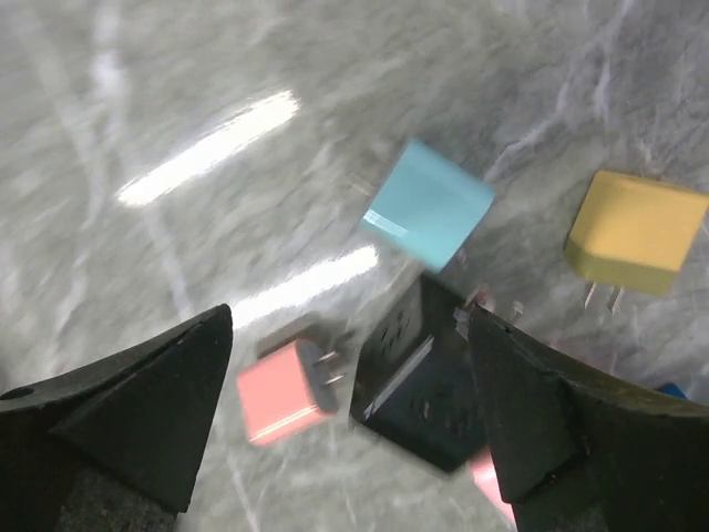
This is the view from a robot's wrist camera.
Left or right: which way must the jaws travel to line up with the black cube socket?
right
